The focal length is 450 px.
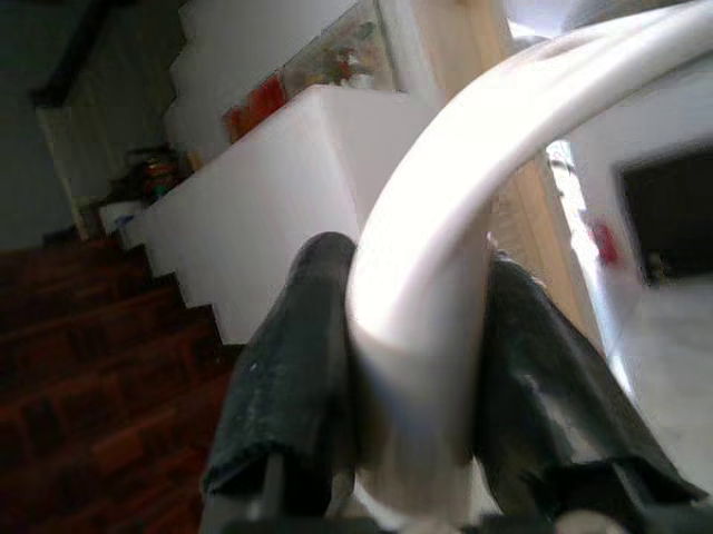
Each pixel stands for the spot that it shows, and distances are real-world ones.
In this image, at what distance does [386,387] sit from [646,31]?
0.066 metres

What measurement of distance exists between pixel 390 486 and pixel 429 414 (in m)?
0.015

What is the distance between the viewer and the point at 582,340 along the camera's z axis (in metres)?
0.061

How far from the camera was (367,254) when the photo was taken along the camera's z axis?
0.062 m

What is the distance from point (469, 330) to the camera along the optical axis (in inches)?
2.38

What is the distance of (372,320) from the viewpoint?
0.061 m

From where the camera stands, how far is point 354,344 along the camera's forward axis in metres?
0.063

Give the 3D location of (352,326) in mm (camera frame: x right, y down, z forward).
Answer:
(-1, 9, 63)

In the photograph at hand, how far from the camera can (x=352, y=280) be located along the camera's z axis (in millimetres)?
64

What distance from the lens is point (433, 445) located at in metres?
0.066

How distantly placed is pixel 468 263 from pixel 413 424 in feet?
0.081

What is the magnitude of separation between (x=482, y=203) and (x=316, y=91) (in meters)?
0.900

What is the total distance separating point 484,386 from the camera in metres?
0.063

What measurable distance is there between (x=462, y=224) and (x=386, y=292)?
13mm

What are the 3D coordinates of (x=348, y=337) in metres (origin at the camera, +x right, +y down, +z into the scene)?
(-0.001, 0.011, 0.063)

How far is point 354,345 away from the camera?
6.3 cm

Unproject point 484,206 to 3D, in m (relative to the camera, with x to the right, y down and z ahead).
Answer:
(0.016, -0.007, 0.057)
